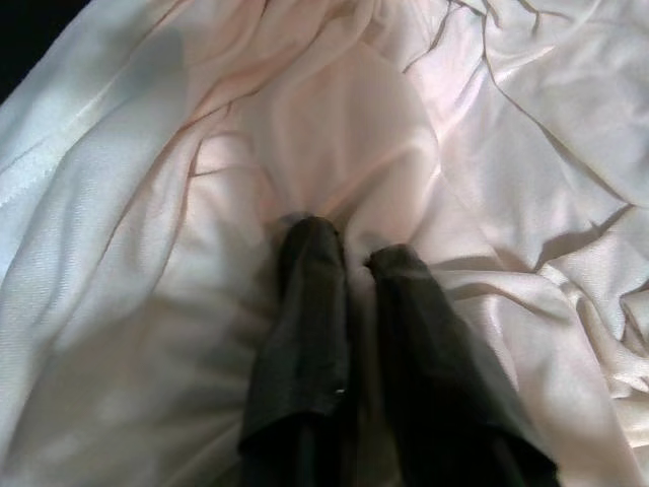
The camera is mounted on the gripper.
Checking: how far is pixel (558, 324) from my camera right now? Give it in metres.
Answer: ~0.093 metres
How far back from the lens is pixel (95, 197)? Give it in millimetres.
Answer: ~84 millimetres
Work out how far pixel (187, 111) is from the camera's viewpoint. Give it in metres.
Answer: ~0.101 metres
